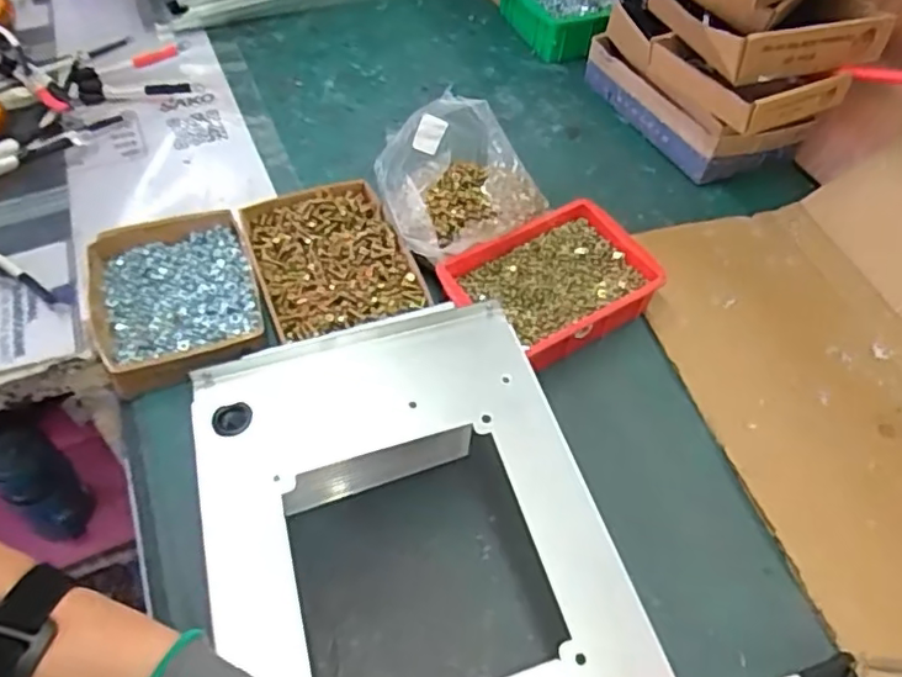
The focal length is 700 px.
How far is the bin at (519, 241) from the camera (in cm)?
71.0
